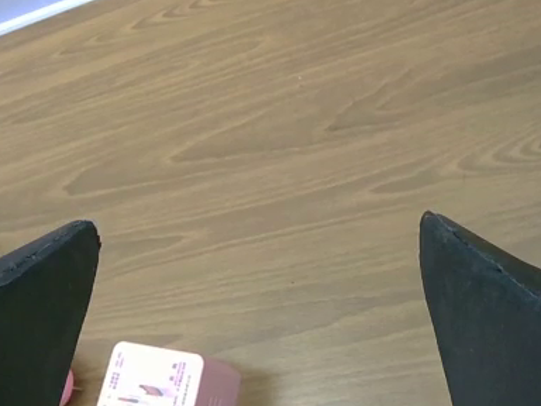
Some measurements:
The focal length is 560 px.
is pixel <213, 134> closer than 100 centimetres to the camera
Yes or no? Yes
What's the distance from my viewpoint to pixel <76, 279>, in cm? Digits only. 13.9
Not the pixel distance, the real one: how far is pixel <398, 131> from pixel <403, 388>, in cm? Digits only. 16.7
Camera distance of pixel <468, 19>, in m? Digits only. 0.400
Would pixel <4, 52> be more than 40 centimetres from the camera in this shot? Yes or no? Yes
